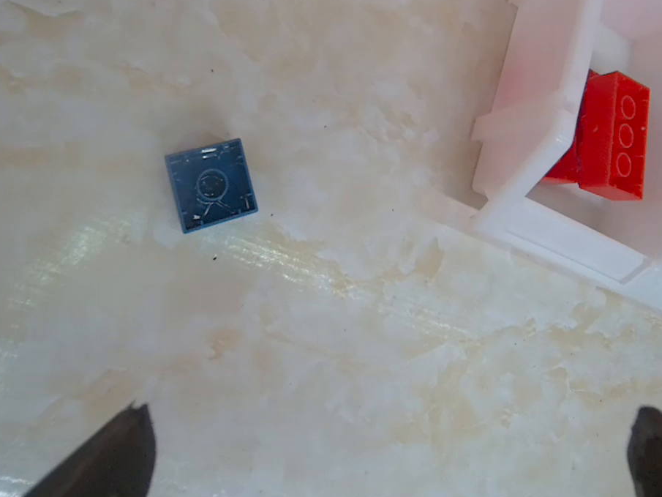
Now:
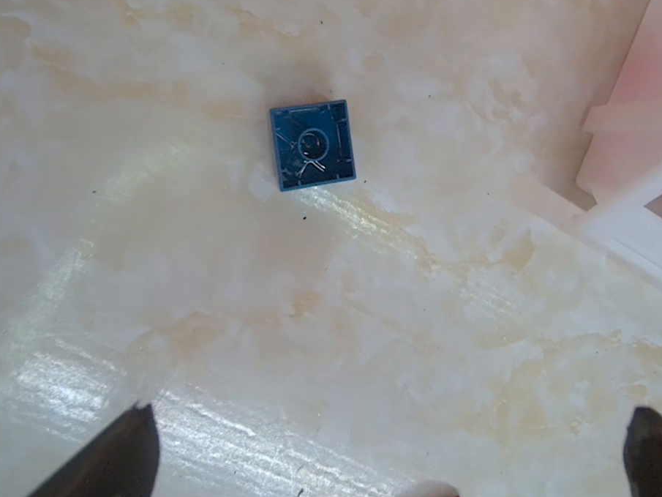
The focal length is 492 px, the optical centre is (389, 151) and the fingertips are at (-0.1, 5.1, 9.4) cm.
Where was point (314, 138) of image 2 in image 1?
[213, 178]
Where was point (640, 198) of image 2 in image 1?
[520, 190]
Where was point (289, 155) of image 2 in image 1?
[190, 198]
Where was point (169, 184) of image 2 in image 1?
[69, 244]
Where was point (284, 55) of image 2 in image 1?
[177, 105]
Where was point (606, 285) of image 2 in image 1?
[514, 278]
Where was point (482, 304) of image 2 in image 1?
[401, 316]
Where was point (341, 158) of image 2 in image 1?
[242, 194]
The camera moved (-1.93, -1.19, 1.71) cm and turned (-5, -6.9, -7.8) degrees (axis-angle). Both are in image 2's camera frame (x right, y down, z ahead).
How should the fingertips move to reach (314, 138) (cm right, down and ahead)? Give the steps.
Same point in image 1: (213, 178)
Lens distortion: small
Without the rotation = (213, 178) rotated by (5, 6.9, 7.8) degrees = (278, 116)
Disparity in x = 278 − 314 = -36 px
Pixels from centre = 278 − 389 = -111 px
Depth = (focal length × move right − pixels from centre × move ahead) ÷ disparity = (492 × (-1.93) − (-111) × 1.71) ÷ (-36) = (-949.56 − (-189.81)) ÷ (-36) = -759.75 ÷ (-36) = 21.1 cm
Right of the camera = (x − centre x) × depth ÷ focal length = (314 − 389) × 21.1 ÷ 492 = -3.2 cm
Down from the camera = (y − centre y) × depth ÷ focal length = (138 − 151) × 21.1 ÷ 492 = -0.6 cm
From the fingertips = (right, down, depth) − fingertips = (-3.2, -0.6, 21.1) − (-0.1, 5.1, 9.4) = (-3.1, -5.7, 11.7) cm
Between the fingers? no
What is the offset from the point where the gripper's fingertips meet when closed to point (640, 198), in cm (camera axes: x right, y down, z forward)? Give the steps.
Same point in image 1: (520, 190)
Lens distortion: small
Without the rotation = (520, 190) rotated by (5, 6.9, 7.8) degrees = (581, 170)
Disparity in x = 581 − 640 = -59 px
Pixels from centre = 581 − 389 = 192 px
Depth = (focal length × move right − pixels from centre × move ahead) ÷ disparity = (492 × (-1.93) − 192 × 1.71) ÷ (-59) = (-949.56 − 328.32) ÷ (-59) = -1277.88 ÷ (-59) = 21.7 cm
Right of the camera = (x − centre x) × depth ÷ focal length = (640 − 389) × 21.7 ÷ 492 = 11.1 cm
Down from the camera = (y − centre y) × depth ÷ focal length = (198 − 151) × 21.7 ÷ 492 = 2.1 cm
From the fingertips = (right, down, depth) − fingertips = (11.1, 2.1, 21.7) − (-0.1, 5.1, 9.4) = (11.2, -3.0, 12.3) cm
Between the fingers? no
